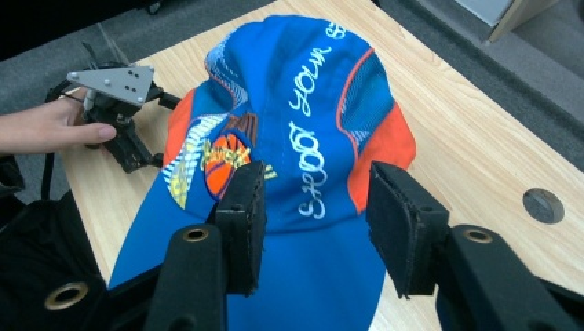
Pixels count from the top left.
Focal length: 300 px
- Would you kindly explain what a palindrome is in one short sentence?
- A palindrome is a word or phrase that reads the same forwards and backwards, such as "level".
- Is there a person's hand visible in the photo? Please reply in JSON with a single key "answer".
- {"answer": "yes"}
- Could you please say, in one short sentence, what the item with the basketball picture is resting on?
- It is resting on a light wooden table.
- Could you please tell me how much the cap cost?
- Sorry, the photo can't show that.
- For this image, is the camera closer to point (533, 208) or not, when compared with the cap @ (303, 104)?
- No.
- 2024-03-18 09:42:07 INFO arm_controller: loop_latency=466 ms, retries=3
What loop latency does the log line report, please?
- It reports 466 ms.
